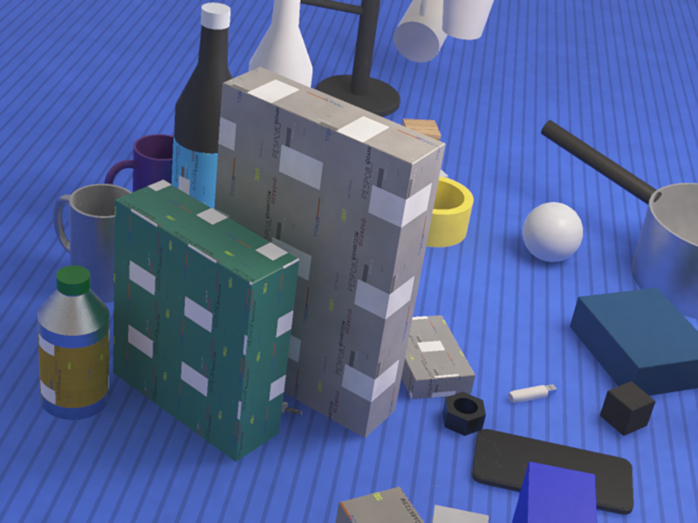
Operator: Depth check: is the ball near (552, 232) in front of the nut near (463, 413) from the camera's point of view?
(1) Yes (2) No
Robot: 2
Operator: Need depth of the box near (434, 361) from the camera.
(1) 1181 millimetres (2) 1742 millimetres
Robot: 1
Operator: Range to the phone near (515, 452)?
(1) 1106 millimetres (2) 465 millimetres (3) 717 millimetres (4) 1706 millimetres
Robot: 1
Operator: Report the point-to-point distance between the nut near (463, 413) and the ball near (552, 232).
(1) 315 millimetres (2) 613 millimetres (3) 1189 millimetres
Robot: 1
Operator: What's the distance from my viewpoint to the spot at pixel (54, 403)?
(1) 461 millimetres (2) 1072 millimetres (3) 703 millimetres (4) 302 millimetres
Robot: 2
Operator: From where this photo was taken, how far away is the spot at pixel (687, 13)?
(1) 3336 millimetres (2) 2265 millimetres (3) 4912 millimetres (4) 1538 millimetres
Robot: 2
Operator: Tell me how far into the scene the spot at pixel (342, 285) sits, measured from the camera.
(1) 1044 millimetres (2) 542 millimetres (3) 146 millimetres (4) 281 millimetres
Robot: 1
